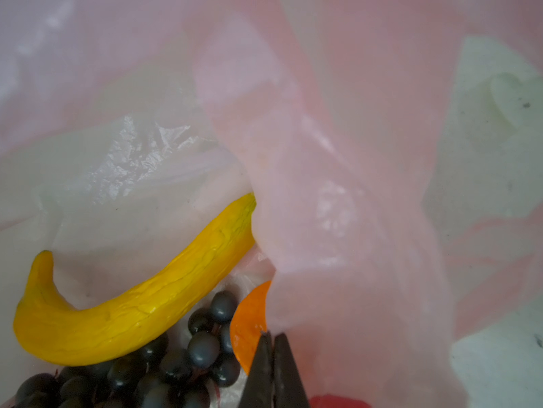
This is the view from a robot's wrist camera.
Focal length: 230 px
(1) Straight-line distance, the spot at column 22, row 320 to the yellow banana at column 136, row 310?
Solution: Approximately 8.3cm
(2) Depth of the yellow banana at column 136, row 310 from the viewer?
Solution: Approximately 12.8cm
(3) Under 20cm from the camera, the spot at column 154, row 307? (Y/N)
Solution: Y
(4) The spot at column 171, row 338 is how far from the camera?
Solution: Approximately 15.9cm
